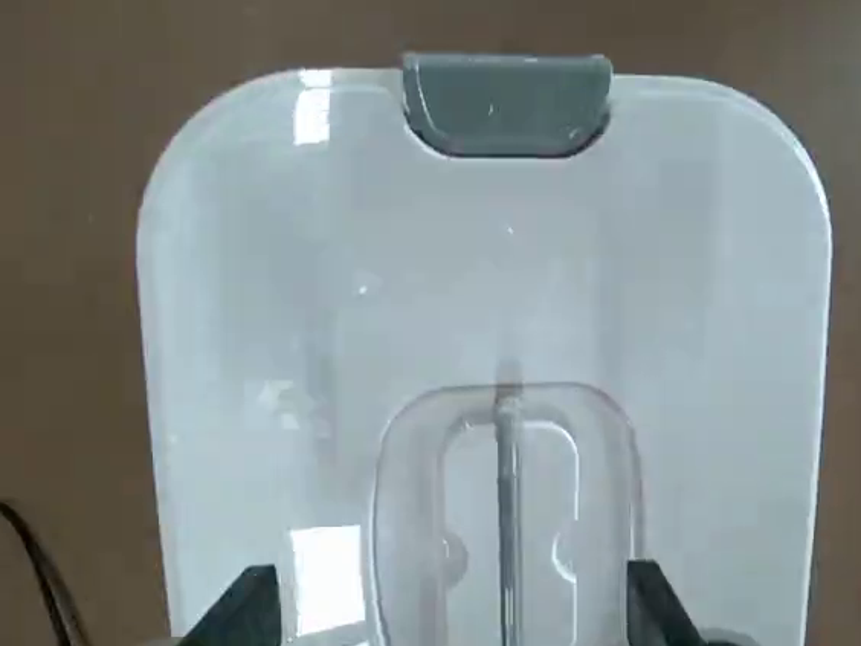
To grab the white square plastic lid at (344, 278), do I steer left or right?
left
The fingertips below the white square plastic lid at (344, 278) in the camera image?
yes
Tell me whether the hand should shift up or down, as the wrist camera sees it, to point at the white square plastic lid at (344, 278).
up
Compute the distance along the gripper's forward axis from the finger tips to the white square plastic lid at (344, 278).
0.040 meters
